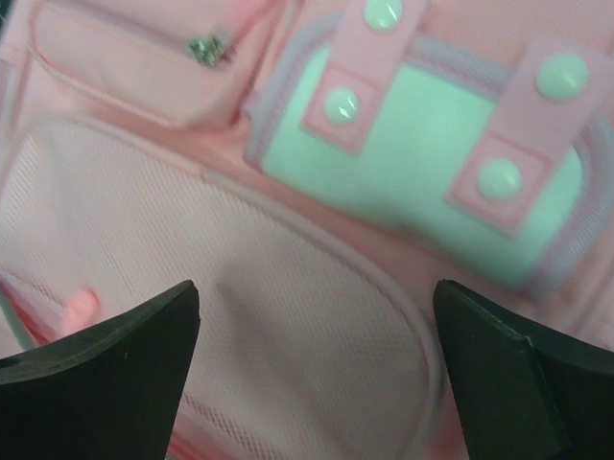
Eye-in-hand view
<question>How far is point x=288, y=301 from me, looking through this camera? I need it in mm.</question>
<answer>146 mm</answer>
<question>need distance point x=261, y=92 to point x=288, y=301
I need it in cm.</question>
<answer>8.0 cm</answer>
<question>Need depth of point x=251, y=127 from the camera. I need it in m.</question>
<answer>0.162 m</answer>
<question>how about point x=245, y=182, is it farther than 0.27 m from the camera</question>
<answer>No</answer>
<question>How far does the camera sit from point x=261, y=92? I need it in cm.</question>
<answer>16.0 cm</answer>
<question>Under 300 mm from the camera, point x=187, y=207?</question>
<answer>Yes</answer>
